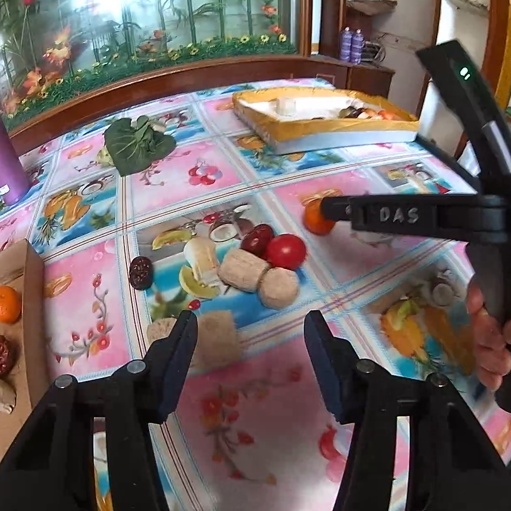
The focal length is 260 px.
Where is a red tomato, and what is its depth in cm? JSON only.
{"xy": [286, 251], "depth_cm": 18.6}
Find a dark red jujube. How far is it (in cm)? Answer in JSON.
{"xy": [257, 236], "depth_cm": 20.0}
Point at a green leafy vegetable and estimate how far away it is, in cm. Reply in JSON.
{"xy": [137, 144], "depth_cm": 30.1}
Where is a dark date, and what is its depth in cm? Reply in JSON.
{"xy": [141, 273], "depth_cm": 18.7}
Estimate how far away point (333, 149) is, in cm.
33.4
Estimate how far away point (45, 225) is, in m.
0.25
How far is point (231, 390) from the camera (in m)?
0.14
